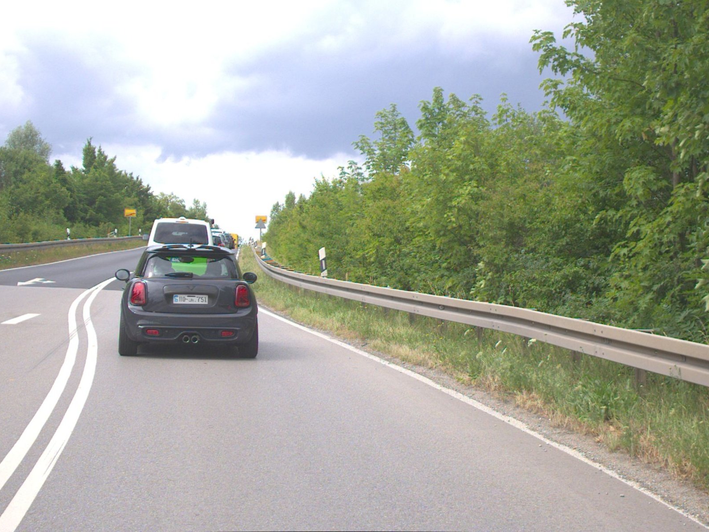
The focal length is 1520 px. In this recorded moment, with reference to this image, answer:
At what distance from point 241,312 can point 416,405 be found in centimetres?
447

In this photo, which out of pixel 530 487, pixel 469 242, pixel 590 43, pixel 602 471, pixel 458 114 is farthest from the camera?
pixel 458 114

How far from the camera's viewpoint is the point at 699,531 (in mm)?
8054

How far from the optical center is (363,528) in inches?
316

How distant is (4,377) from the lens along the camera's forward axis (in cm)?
1587

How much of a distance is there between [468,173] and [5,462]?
1689 cm

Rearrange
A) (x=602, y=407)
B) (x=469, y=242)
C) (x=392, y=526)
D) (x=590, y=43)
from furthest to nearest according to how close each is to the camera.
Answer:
1. (x=469, y=242)
2. (x=590, y=43)
3. (x=602, y=407)
4. (x=392, y=526)

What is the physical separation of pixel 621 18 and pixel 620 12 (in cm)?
10

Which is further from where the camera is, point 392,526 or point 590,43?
point 590,43

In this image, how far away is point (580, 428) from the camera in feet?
40.1

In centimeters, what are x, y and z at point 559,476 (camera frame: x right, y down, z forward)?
(134, 137, 994)

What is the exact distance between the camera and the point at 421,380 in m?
16.6

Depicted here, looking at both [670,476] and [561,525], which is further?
[670,476]

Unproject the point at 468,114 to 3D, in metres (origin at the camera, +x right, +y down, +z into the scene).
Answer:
(2.01, -2.67, 26.92)

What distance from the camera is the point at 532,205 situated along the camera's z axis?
24.3 meters

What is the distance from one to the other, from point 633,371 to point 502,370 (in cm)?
234

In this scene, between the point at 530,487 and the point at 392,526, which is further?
the point at 530,487

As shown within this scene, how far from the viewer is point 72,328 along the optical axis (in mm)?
23600

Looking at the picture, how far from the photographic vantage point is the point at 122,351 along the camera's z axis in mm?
19248

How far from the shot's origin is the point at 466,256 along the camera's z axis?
27.3m

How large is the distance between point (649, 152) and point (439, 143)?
726 centimetres

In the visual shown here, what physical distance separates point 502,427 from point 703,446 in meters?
2.85

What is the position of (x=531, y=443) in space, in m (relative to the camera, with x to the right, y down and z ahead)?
(1.34, 1.34, 11.54)
